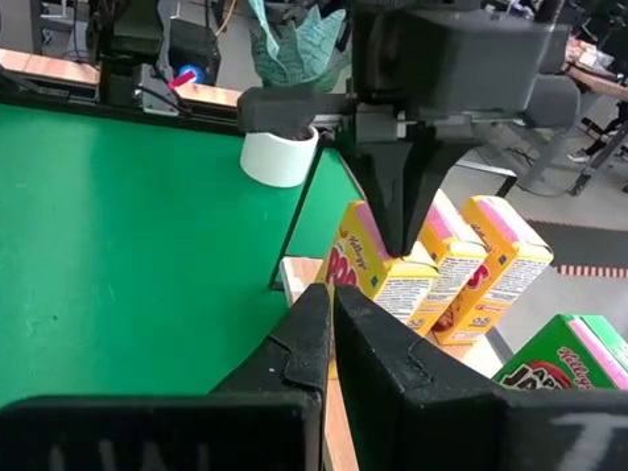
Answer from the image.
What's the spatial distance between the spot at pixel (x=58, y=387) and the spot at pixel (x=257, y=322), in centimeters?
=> 17.2 cm
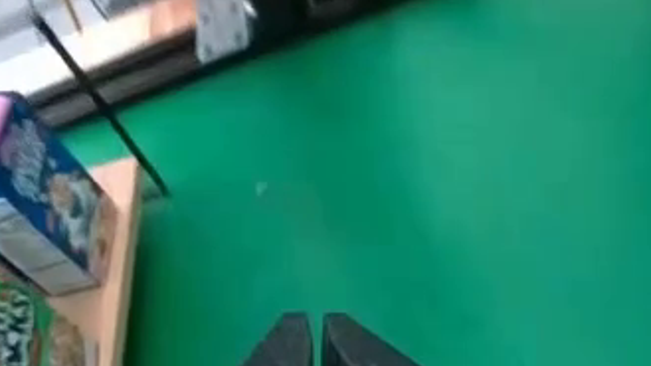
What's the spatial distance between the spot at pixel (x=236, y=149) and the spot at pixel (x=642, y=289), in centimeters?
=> 30.9 cm
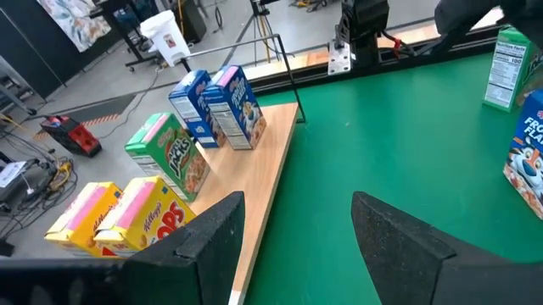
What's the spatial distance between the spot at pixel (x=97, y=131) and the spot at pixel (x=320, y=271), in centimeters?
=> 326.5 cm
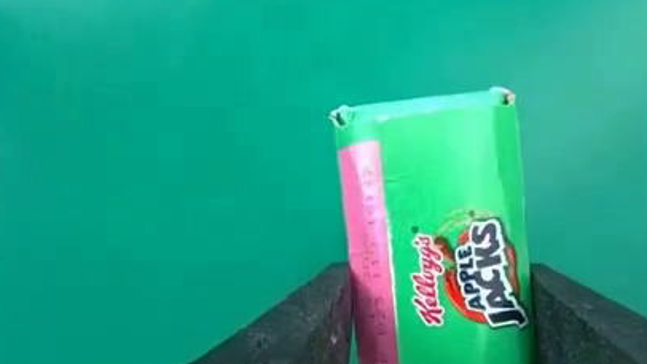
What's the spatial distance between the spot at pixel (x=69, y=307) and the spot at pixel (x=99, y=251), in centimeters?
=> 3.6 cm
